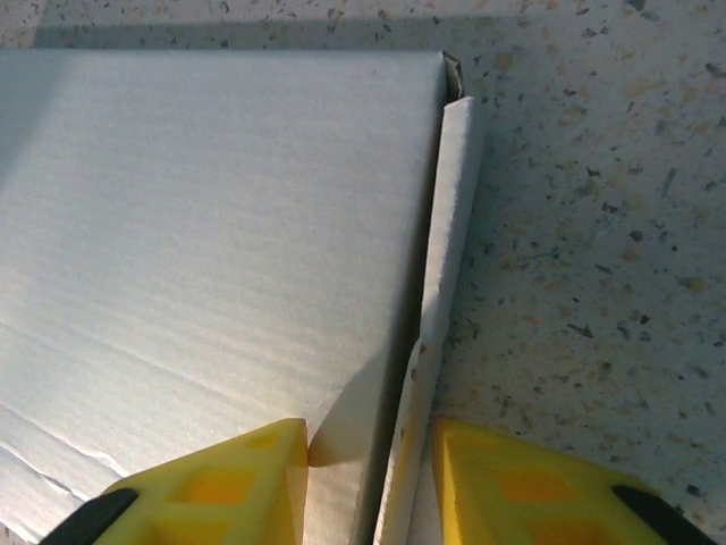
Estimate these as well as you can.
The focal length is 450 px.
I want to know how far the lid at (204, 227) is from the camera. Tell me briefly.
The lid at (204, 227) sits 4.6 inches from the camera.

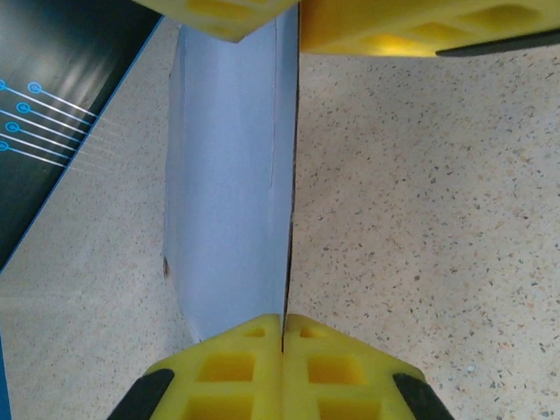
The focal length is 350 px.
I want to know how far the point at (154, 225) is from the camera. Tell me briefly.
The point at (154, 225) sits 16.5 inches from the camera.

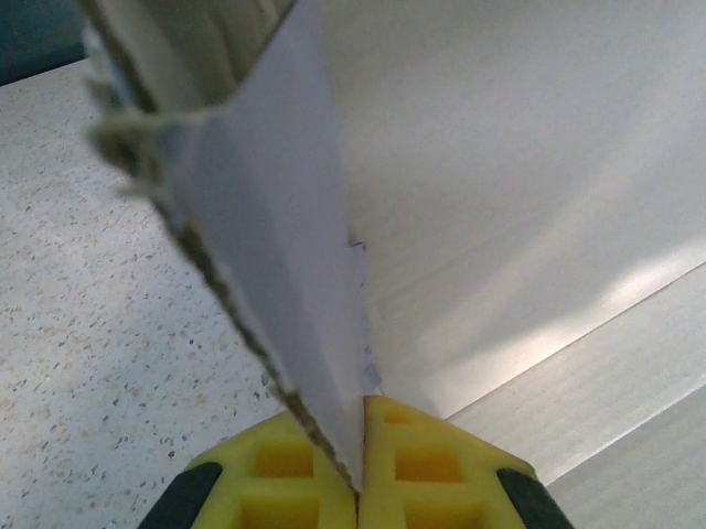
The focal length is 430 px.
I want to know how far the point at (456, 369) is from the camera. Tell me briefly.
The point at (456, 369) sits 4.8 inches from the camera.

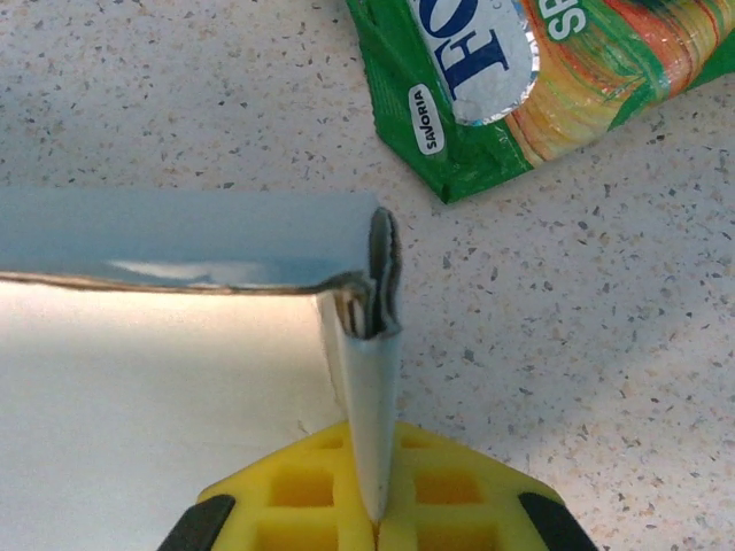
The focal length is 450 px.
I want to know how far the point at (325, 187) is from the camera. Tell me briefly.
The point at (325, 187) sits 6.2 inches from the camera.

